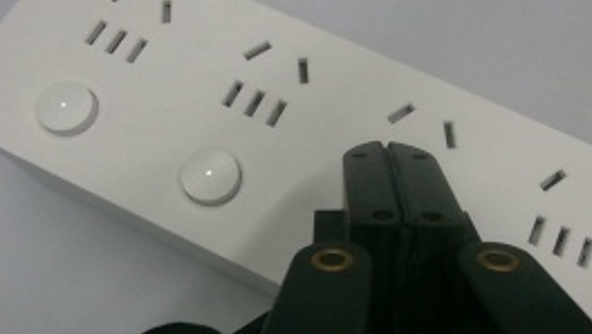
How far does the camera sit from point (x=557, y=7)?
17.4 cm
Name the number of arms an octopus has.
Eight
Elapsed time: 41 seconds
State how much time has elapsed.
41 seconds have elapsed.
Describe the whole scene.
A black two-fingered gripper reaches in from the bottom over a long white power strip lying at an angle. The strip has groups of slots along it and round white buttons on its near side. The surface around it is plain and greyish.
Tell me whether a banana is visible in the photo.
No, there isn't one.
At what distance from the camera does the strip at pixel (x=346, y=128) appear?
12.5 cm
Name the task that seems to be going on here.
Possibly pressing a power strip's button
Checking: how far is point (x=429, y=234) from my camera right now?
7.7 cm
